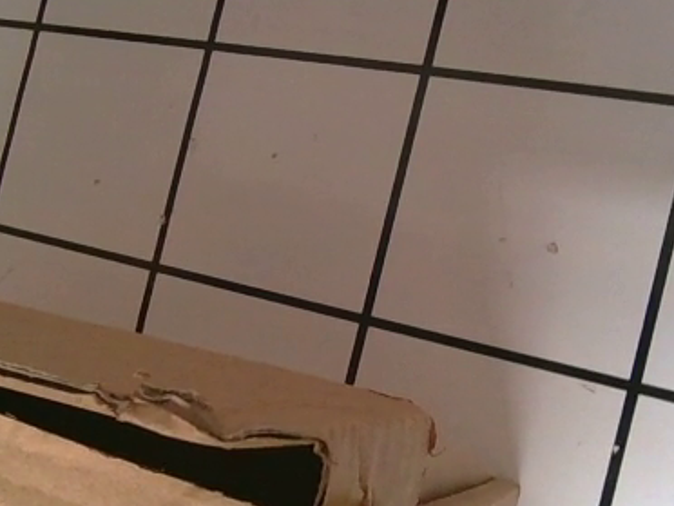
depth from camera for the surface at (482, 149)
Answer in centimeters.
27.2 cm.
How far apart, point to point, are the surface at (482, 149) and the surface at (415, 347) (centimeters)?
7.8 cm.
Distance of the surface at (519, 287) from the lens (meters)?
0.259 m.
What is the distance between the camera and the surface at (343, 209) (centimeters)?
28.7 cm.
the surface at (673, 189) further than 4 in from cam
Yes.
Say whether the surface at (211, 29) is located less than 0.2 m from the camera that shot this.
No.
